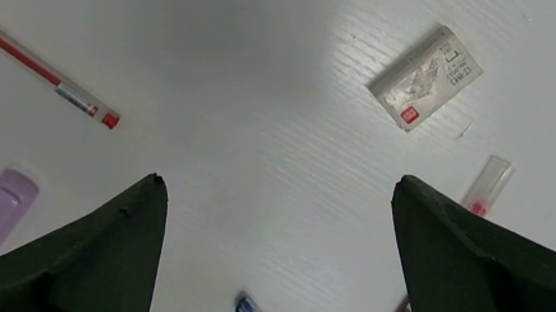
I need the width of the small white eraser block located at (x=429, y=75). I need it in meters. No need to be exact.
That'd be about 0.03 meters.
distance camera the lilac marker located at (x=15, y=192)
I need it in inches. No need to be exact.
Its depth is about 11 inches.
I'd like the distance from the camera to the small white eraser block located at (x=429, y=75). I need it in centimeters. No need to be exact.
About 27 centimeters.
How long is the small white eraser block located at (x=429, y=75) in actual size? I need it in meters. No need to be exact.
0.05 meters or so.
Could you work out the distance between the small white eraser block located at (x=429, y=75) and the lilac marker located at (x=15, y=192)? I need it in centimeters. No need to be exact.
The distance is about 25 centimeters.
